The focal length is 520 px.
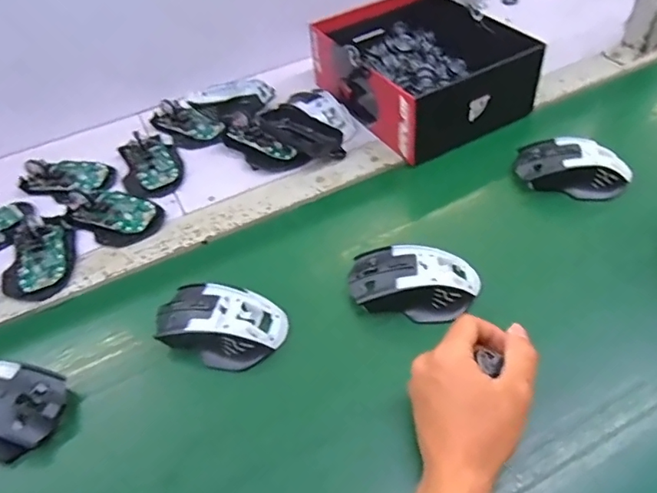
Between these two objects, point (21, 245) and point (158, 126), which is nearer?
point (21, 245)

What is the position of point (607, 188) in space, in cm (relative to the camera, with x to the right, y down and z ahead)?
(28.5, -5.9, 53.1)

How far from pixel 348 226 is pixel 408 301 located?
0.630ft

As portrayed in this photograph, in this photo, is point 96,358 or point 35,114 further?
point 35,114

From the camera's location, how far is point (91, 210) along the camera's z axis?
0.584 metres

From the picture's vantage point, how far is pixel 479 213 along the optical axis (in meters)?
0.606

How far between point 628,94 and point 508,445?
58.1 cm

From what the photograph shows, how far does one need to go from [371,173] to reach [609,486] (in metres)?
0.379

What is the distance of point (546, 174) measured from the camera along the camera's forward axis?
0.540m

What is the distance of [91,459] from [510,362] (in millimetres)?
328

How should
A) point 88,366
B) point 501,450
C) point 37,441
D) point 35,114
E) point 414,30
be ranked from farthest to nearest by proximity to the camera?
point 35,114 → point 414,30 → point 88,366 → point 37,441 → point 501,450

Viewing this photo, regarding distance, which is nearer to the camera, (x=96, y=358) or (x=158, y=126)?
(x=96, y=358)

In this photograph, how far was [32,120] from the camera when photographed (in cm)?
83.6

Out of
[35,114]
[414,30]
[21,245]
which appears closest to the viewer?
[21,245]

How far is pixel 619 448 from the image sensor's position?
0.371 meters

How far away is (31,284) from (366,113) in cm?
43.1

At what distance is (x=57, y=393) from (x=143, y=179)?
0.281 metres

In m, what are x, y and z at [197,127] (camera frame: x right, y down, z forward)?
(-0.173, -0.158, 0.688)

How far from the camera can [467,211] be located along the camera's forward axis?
60.9cm

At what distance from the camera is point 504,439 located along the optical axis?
0.325 m

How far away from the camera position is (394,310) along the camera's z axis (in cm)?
46.2

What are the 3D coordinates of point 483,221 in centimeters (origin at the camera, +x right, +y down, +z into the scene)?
(18.2, -2.9, 60.9)

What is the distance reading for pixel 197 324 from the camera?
43.6cm
